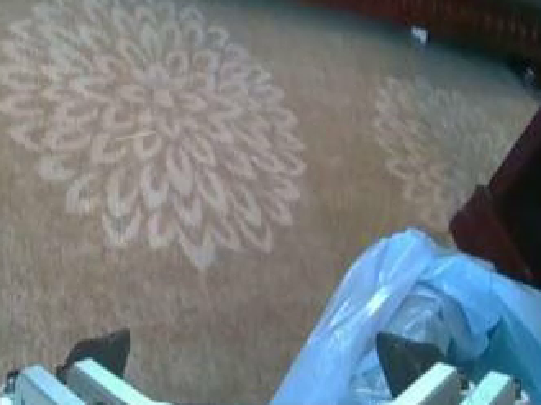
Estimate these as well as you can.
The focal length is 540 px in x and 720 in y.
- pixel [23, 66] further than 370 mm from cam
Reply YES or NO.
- YES
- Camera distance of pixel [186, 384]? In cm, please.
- Roughly 52.8 cm from the viewpoint.
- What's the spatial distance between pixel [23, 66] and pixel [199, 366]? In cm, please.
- Estimated: 37.7 cm.
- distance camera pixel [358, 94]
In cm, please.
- It's about 99.3 cm away.
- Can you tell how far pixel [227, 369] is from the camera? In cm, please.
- Looks like 55.8 cm.
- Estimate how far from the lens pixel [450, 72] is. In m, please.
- Pixel [450, 72] sits about 1.220 m away.
